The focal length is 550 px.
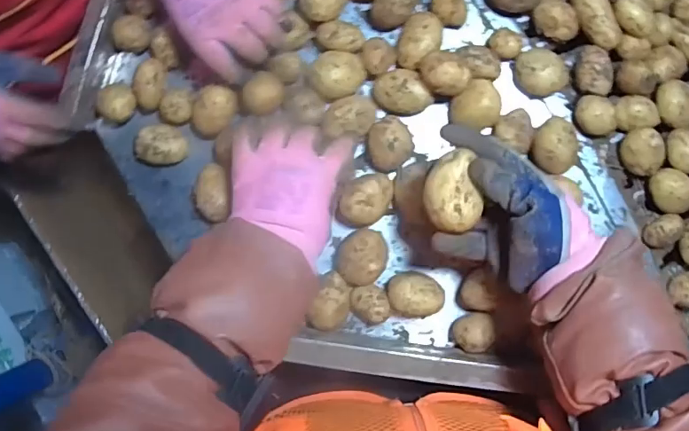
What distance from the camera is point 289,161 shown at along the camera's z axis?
0.446 metres

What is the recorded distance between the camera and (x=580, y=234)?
364 mm

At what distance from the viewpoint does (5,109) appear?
414mm

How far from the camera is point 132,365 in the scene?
0.310m

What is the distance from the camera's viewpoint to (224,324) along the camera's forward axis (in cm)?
35.1

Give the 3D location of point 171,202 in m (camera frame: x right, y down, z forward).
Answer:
(-0.179, -0.016, 0.551)

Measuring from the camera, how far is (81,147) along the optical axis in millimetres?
852

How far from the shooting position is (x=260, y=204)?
1.433ft

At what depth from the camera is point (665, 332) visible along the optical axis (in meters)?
0.325

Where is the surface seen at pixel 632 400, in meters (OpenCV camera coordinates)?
(0.196, 0.118, 0.316)

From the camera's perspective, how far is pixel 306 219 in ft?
1.414
